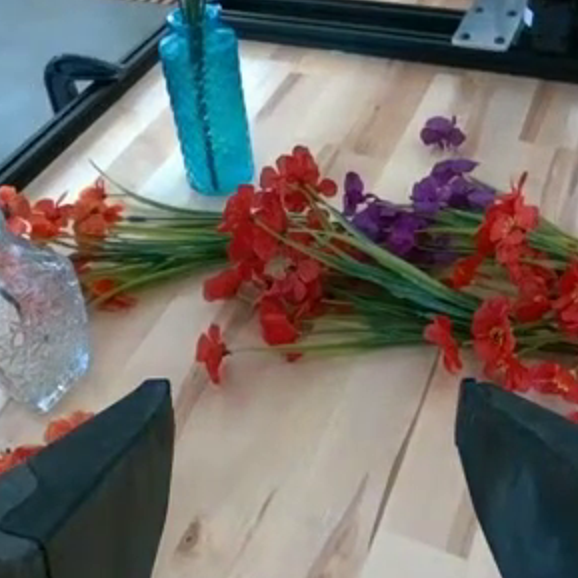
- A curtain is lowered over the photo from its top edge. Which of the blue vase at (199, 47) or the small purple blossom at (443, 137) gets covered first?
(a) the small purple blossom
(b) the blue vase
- b
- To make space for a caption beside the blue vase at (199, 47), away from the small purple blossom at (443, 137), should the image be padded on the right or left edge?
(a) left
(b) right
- a
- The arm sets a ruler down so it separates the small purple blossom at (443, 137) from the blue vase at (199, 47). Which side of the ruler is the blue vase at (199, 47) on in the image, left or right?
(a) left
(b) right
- a
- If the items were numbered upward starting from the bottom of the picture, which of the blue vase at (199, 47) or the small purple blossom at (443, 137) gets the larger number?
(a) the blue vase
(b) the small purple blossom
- a
